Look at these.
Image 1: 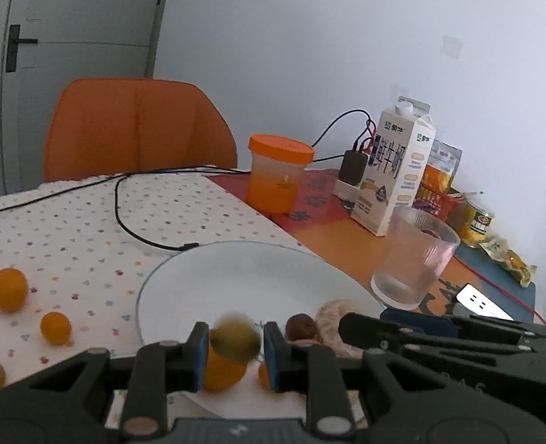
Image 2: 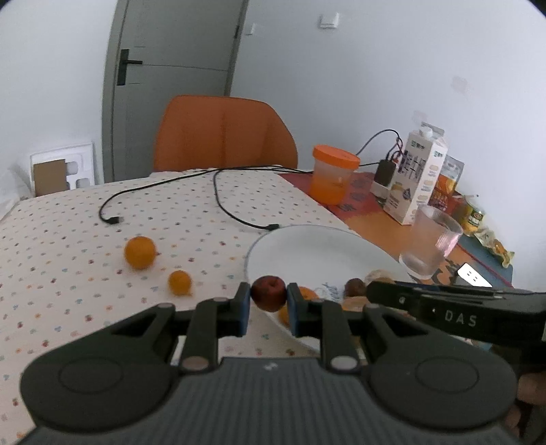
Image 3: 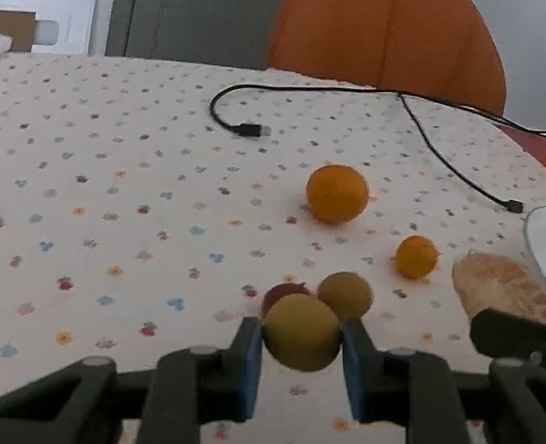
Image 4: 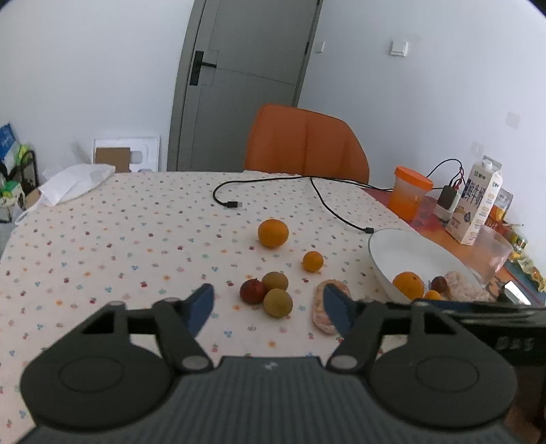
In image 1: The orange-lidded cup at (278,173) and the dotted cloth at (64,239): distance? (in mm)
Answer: About 308 millimeters apart.
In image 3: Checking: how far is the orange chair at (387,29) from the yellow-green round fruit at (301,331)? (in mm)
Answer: About 756 millimeters.
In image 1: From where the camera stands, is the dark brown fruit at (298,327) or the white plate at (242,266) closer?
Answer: The dark brown fruit.
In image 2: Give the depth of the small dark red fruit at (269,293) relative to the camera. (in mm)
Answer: Estimated at 143 millimeters.
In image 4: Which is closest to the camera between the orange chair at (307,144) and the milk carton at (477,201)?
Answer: The milk carton.
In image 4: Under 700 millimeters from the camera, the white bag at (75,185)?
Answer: yes
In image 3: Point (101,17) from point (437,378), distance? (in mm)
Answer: I'd say 1688 millimeters.
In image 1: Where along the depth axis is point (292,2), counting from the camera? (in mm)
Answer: Depth: 925 millimeters.
